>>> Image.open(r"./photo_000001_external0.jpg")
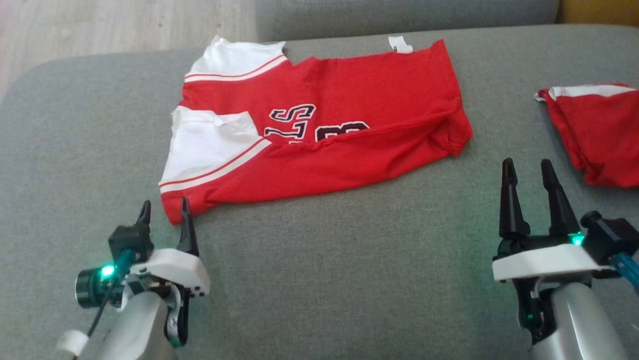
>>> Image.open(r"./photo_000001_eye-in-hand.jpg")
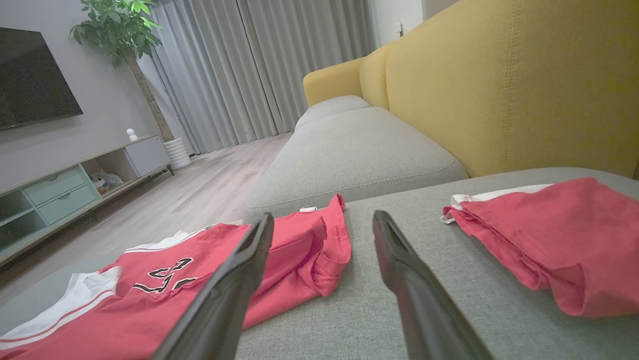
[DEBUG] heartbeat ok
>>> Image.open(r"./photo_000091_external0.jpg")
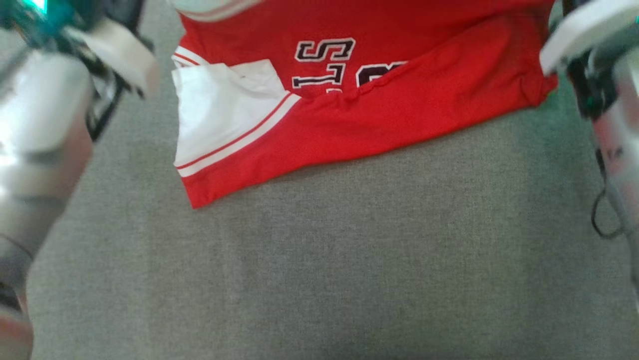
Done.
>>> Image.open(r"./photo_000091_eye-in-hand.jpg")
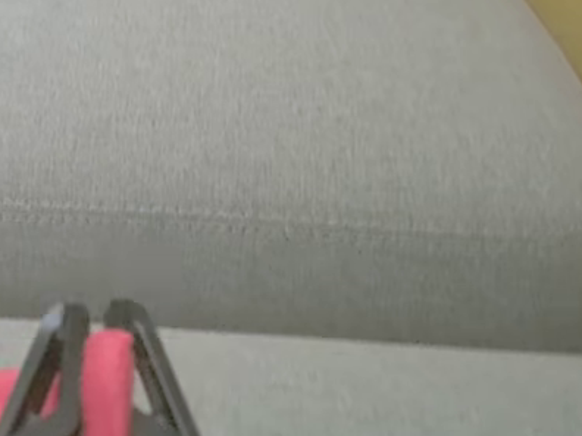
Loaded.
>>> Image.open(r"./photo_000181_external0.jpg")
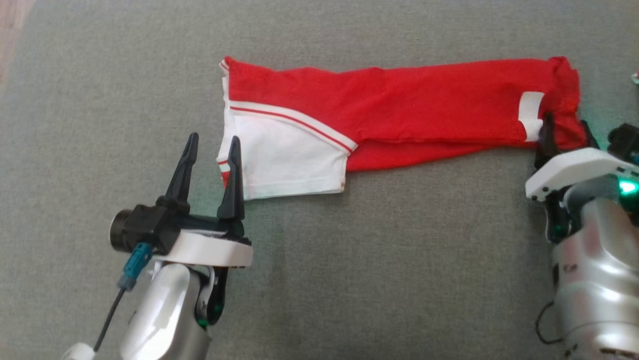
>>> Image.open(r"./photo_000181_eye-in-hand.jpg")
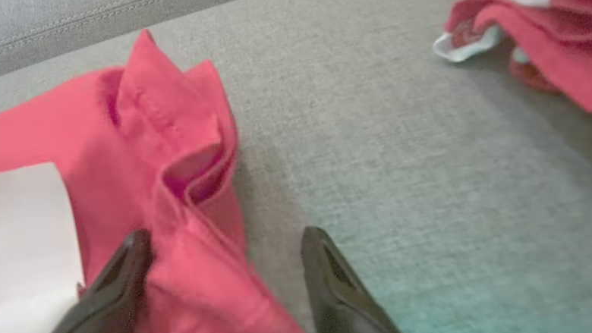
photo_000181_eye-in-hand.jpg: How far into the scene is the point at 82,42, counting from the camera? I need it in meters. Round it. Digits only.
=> 0.3
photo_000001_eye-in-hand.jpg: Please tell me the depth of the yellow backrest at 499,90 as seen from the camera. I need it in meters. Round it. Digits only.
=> 0.4
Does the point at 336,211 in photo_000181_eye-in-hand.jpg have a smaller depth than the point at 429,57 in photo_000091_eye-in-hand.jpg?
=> Yes
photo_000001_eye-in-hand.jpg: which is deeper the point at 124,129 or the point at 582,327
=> point at 124,129
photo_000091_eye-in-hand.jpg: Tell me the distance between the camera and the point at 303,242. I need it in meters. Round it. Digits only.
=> 0.4
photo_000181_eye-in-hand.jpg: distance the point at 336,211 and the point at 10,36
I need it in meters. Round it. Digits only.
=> 0.4
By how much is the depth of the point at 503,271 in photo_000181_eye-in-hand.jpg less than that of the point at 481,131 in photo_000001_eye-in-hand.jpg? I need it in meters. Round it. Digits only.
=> 0.4
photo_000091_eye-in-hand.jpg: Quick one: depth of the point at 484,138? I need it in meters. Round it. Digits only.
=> 0.4
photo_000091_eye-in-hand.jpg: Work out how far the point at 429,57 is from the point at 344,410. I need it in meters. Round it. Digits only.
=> 0.3
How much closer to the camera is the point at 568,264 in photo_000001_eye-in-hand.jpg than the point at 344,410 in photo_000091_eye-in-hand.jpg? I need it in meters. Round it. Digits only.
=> 0.1
